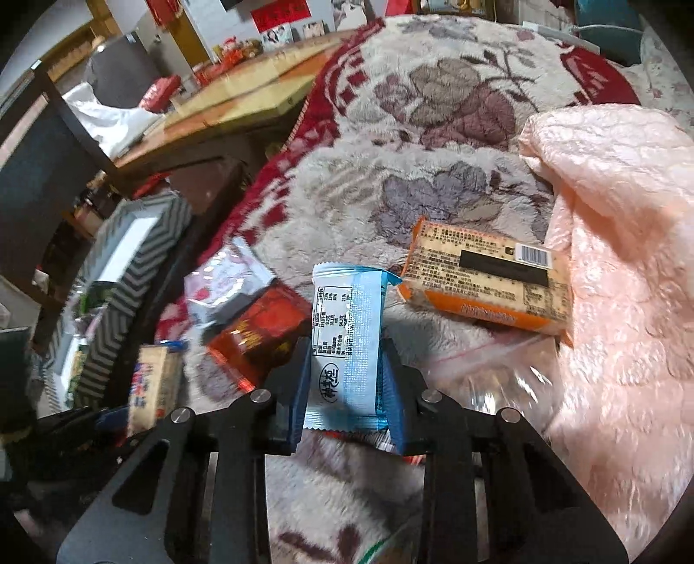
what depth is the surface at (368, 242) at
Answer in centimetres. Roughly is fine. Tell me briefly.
Along the camera's viewing axis, the surface at (368, 242) is 19 centimetres out.
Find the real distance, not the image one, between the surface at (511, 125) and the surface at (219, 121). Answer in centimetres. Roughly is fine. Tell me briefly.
distance from the surface at (511, 125) to the surface at (219, 121) is roughly 52 centimetres
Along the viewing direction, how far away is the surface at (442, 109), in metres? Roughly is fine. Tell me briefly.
The surface at (442, 109) appears at a camera distance of 0.25 metres.
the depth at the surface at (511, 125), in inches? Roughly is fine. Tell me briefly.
The depth of the surface at (511, 125) is 8 inches.
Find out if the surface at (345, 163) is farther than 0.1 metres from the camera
Yes.
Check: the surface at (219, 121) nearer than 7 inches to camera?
No.
